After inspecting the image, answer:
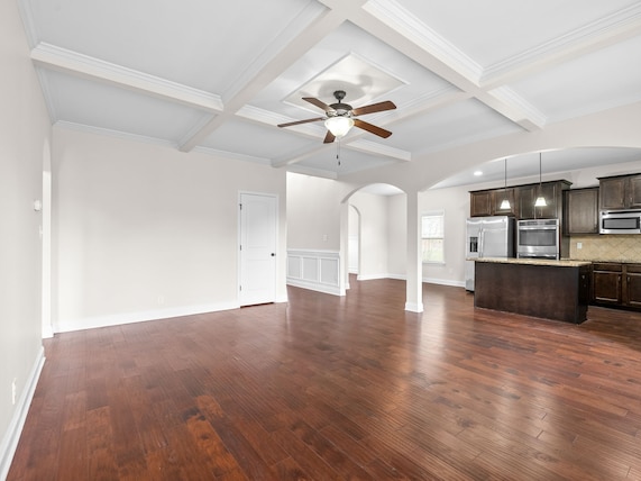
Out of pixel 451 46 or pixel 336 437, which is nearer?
pixel 336 437

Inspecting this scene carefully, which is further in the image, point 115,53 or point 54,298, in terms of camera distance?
point 54,298

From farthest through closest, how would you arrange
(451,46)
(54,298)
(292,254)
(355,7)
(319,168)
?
1. (292,254)
2. (319,168)
3. (54,298)
4. (451,46)
5. (355,7)

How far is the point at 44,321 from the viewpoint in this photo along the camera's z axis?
427 cm

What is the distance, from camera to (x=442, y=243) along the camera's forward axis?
9087 millimetres

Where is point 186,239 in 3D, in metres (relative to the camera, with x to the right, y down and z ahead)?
(-2.18, -0.01, 5.45)

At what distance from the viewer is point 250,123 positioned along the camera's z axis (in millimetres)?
4048

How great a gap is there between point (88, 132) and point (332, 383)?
464 cm

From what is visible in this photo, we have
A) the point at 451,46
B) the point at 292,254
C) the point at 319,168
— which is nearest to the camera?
the point at 451,46

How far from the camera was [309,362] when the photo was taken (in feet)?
11.0

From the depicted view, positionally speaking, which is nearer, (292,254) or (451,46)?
(451,46)

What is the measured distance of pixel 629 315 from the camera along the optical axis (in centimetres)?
534

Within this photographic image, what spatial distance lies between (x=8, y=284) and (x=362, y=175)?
559 centimetres

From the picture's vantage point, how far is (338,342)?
4.00 meters

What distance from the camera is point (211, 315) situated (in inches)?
214

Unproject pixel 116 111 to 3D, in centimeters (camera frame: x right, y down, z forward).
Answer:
(-245, -155, 403)

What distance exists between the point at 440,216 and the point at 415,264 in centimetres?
413

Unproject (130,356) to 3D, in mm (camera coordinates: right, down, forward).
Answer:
(-2021, 1243, 3571)

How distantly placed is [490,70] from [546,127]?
1.70 meters

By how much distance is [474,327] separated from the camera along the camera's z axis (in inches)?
182

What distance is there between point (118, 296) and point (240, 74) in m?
3.69

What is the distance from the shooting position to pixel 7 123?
1.99 m

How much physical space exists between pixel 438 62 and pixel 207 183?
13.9 ft
